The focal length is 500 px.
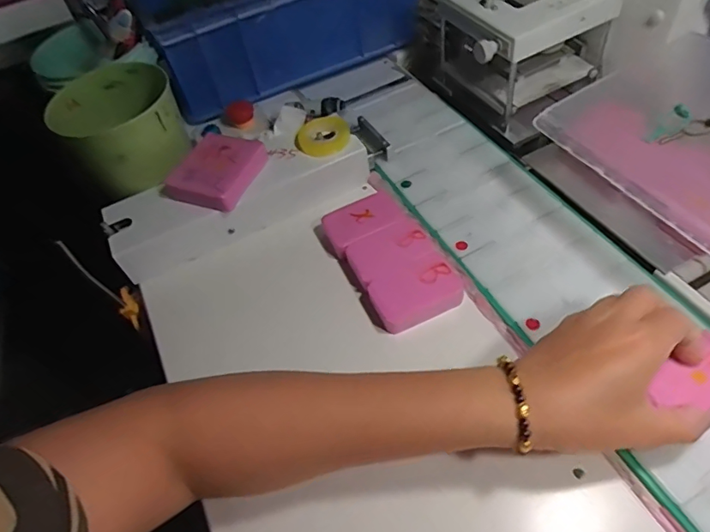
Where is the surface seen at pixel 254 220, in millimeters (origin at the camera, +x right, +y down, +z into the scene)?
(-99, -45, 497)

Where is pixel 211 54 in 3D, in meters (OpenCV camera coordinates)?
(-0.163, -0.240, 0.574)

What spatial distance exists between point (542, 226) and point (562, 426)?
0.210 meters

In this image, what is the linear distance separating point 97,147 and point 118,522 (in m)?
0.334

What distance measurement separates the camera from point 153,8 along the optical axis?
72.0 centimetres

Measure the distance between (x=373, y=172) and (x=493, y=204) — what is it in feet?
0.420

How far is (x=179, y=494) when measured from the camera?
28.3 centimetres

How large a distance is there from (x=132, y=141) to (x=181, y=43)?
155 millimetres

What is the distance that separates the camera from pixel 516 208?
467mm

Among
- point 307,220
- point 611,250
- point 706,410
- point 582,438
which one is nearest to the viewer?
point 582,438

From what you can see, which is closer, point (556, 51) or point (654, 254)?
point (654, 254)

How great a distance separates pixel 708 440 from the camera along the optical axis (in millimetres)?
325

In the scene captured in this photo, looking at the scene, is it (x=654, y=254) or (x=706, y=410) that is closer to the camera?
(x=706, y=410)

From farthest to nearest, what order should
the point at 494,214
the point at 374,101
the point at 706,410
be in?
the point at 374,101, the point at 494,214, the point at 706,410

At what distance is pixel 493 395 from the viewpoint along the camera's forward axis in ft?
0.958

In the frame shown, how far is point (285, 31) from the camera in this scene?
0.594 meters

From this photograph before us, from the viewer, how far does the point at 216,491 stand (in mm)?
293

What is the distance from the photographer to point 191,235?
0.475 m

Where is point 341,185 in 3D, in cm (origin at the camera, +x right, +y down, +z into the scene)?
(-1.4, -8.2, 51.5)

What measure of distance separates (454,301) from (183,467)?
0.237m

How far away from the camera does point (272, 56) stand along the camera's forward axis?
23.96 inches

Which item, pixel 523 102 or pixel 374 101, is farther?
pixel 374 101

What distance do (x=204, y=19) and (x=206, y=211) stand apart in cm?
23.2
